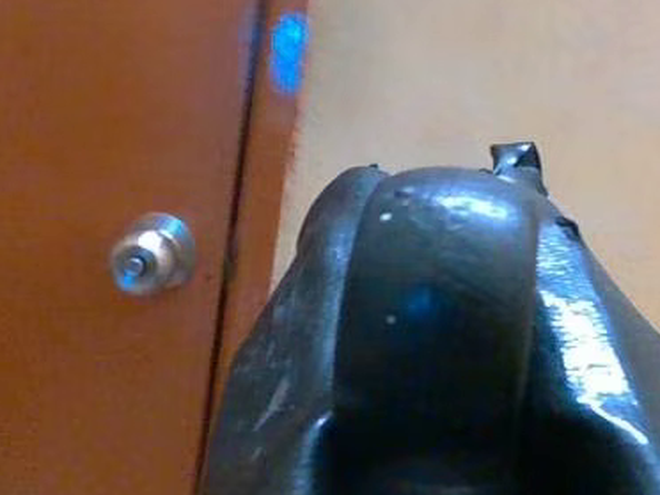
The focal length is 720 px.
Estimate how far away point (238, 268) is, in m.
0.591
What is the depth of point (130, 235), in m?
0.581
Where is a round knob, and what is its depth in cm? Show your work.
Position in the image: (153, 256)
Edges: (112, 268), (192, 238)
Apparent size = √((192 − 112)² + (268 − 238)²) = 85 px
True size ≈ 6.9 cm
Distance from the camera = focal length × true size ÷ apparent size = 720 × 6.9 ÷ 85 = 58.4 cm
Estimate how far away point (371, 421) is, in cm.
5.8
